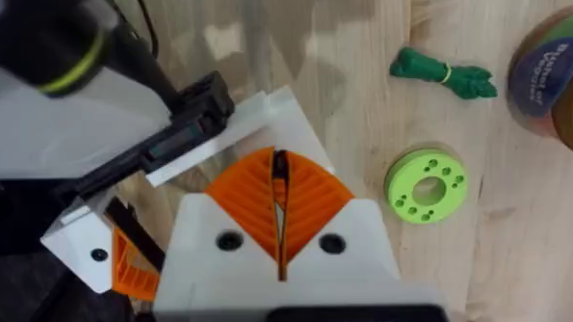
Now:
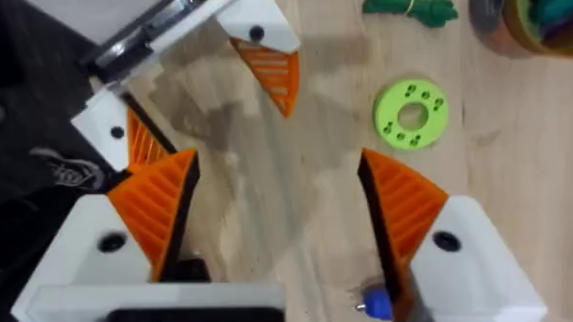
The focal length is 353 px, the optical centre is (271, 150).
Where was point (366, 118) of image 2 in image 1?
[377, 186]
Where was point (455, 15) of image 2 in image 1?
[494, 93]
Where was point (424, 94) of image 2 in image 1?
[444, 170]
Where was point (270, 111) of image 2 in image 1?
hidden
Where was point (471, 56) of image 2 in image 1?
[500, 131]
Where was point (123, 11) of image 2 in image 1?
[112, 143]
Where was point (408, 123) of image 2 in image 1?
[422, 196]
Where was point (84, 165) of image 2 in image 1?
hidden
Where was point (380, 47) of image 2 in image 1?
[404, 113]
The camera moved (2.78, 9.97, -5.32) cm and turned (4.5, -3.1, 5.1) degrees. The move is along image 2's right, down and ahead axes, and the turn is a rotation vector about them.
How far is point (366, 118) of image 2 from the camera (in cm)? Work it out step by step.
In image 1: (377, 186)
Lens distortion: small
Corrected for the turn = (377, 186) rotated by (-4.5, 3.1, -5.1) degrees = (404, 204)
Parallax in y = 204 - 118 = 86 px
Pixels from centre = 204 - 150 = 54 px
Depth = (focal length * move down - pixels from centre * move ahead) / parallax = (353 * 9.97 - 54 * (-5.32)) / 86 = (3519.41 - (-287.28)) / 86 = 3806.69 / 86 = 44.3 cm
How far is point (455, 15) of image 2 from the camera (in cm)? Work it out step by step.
In image 1: (494, 93)
Lens distortion: small
Corrected for the turn = (494, 93) rotated by (-4.5, 3.1, -5.1) degrees = (514, 99)
Parallax in y = 99 - 15 = 84 px
Pixels from centre = 99 - 150 = -51 px
Depth = (focal length * move down - pixels from centre * move ahead) / parallax = (353 * 9.97 - (-51) * (-5.32)) / 84 = (3519.41 - 271.32) / 84 = 3248.09 / 84 = 38.7 cm
